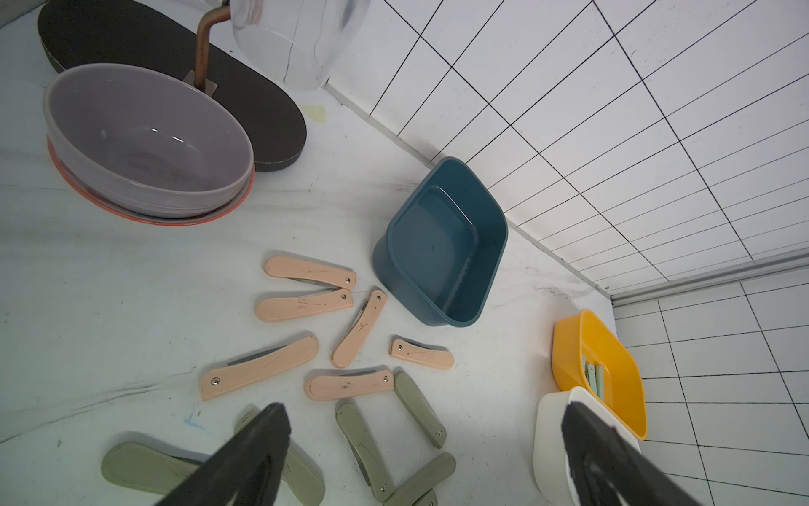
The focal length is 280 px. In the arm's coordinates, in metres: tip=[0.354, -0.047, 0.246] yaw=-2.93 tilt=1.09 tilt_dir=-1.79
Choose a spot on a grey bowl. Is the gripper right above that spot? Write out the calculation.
Grey bowl: pixel (144, 138)
Where the gripper would land: (261, 411)
Error right in the picture ≈ -0.140 m
Error up in the picture ≈ 0.189 m
Picture right, in the arm's axes = (cos(yaw), sin(yaw)) = (cos(-2.93), sin(-2.93)) = (-0.978, -0.210)
Picture up, in the arm's axes = (-sin(yaw), cos(yaw)) = (0.210, -0.978)
Move = error right × picture right + error up × picture up = -0.140 × (-0.978, -0.210) + 0.189 × (0.210, -0.978) = (0.177, -0.155) m
Goal = tip + move = (0.354, -0.047) + (0.177, -0.155) = (0.531, -0.202) m
Length of the move = √(0.177² + (-0.155)²) = 0.235 m
Lined up (within 0.02 m)? 0.235 ≥ 0.02, so no
